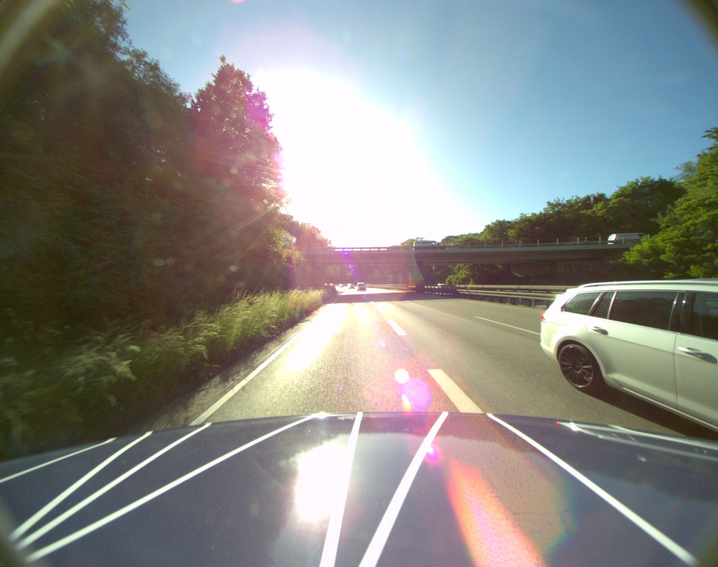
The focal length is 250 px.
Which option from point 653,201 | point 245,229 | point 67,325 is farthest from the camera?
point 653,201

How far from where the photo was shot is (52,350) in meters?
5.26

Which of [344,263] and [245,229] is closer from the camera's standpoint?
[245,229]

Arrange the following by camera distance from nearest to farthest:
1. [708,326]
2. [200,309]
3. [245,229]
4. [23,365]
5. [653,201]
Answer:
[708,326] < [23,365] < [200,309] < [245,229] < [653,201]

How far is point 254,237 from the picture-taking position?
14303mm

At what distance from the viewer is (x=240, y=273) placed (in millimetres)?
13095

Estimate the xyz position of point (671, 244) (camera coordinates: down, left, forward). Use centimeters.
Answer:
(-375, -2790, 2259)

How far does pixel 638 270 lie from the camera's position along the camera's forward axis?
2466cm

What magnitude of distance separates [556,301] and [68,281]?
9523 millimetres

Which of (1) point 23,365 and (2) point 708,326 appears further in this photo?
(1) point 23,365

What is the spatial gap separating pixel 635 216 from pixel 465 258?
110 feet

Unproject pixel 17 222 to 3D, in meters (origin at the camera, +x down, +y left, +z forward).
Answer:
(-1.30, 6.97, 5.12)

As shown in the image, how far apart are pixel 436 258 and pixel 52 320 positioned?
3735cm

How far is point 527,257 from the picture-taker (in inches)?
1383

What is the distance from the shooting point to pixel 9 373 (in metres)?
4.29

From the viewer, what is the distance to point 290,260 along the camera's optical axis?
23.8 metres

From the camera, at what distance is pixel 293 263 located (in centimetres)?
2400

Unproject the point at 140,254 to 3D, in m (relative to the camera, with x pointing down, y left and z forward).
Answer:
(-0.93, 6.46, 7.39)

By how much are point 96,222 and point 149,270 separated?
2.29m

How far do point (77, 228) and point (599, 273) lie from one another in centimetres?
4527

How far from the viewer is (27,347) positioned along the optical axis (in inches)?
193

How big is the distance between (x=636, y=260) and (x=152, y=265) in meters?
37.0
